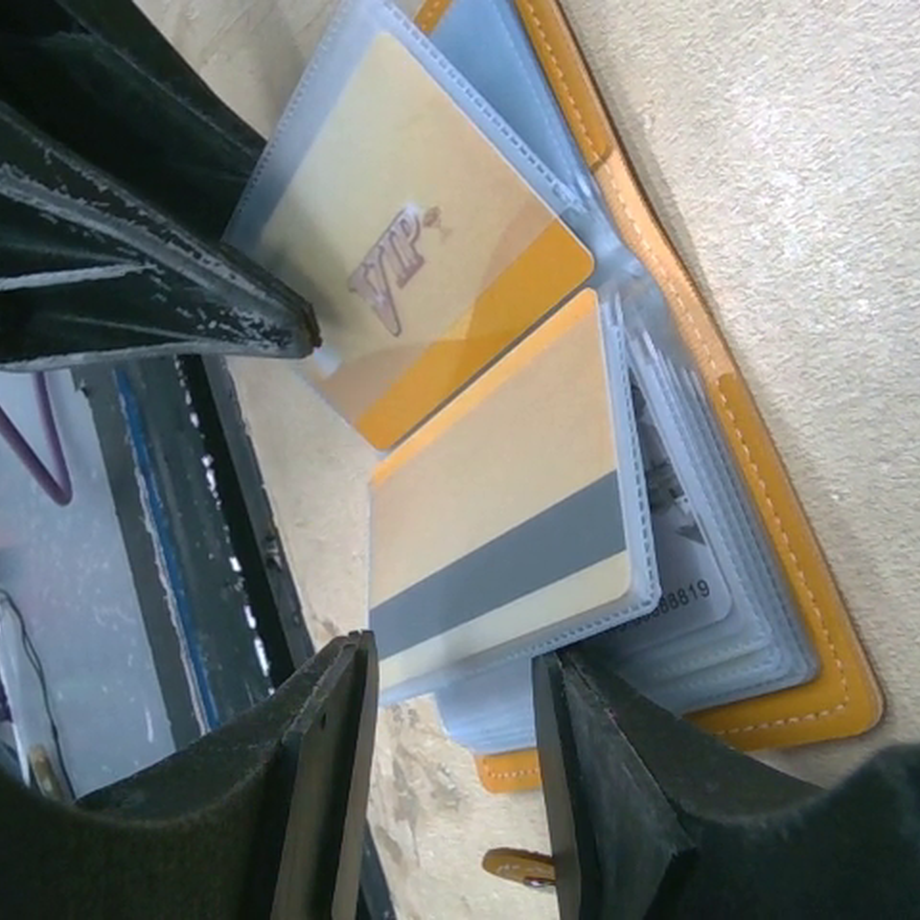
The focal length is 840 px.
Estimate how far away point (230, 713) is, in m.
0.33
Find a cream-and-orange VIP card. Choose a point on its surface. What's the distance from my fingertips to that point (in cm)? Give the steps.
Where the fingertips would meet: pixel (457, 619), depth ≈ 14.8 cm
Cream-and-orange VIP card: pixel (403, 229), depth ≈ 15.9 cm
Ahead = object depth - fingertip depth = 15.9 - 14.8 = 1.1 cm
Right of the fingertips ≈ -1.0 cm
Down from the fingertips ≈ -7.2 cm
Total distance = sqrt(ahead^2 + right^2 + down^2) = sqrt(1.1^2 + (-1.0)^2 + (-7.2)^2) = 7.4 cm
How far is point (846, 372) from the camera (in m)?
0.12
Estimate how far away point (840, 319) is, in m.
0.12
